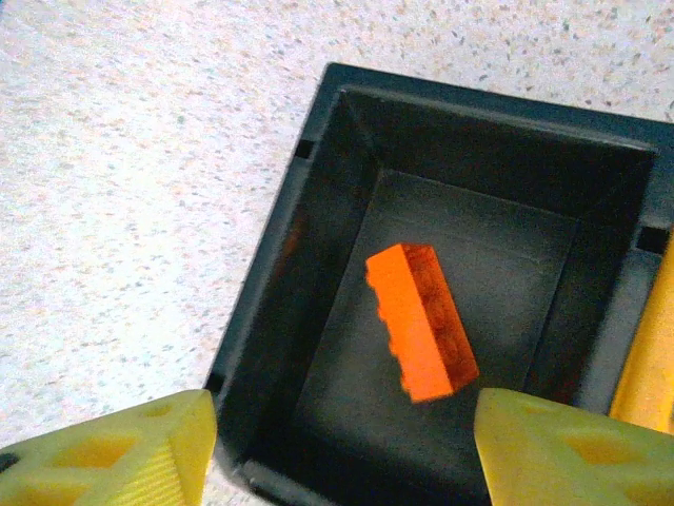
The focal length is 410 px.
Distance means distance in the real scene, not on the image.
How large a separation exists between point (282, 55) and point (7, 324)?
263mm

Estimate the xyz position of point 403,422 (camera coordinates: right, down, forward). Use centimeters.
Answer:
(3.1, 7.9, 19.8)

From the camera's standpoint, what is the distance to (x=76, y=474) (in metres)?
0.058

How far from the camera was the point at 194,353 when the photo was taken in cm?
23.9

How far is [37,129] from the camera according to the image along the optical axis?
0.308 metres

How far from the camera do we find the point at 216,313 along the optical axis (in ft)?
0.784

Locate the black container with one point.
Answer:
(263, 306)

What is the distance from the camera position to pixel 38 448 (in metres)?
0.065

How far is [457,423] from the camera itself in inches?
7.47

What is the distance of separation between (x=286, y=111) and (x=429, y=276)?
136mm

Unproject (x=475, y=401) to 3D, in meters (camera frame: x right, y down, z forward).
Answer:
(0.063, 0.066, 0.189)

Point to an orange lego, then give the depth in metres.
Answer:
(421, 322), 0.164 metres

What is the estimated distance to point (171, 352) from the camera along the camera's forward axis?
24.3 centimetres

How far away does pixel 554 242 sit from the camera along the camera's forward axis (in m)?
0.189

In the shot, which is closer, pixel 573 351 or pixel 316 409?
pixel 573 351

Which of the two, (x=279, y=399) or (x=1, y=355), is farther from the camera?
(x=1, y=355)

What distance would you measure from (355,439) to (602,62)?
8.69 inches

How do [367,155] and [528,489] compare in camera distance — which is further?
[367,155]

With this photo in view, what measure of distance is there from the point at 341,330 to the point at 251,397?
6.4 centimetres
